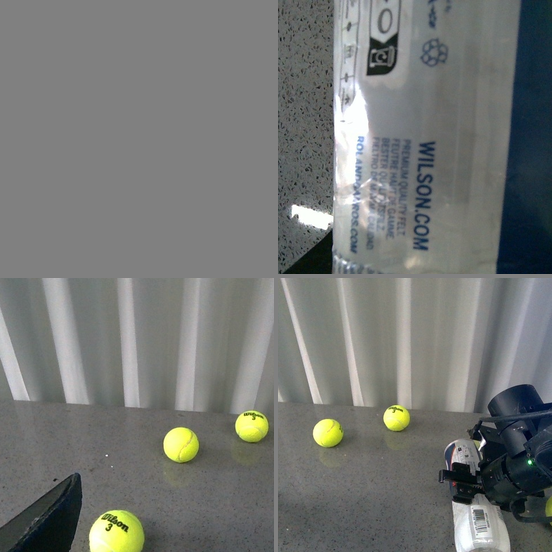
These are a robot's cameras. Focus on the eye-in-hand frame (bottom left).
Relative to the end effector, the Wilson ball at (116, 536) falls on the left.
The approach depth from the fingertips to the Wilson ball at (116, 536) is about 14 cm.
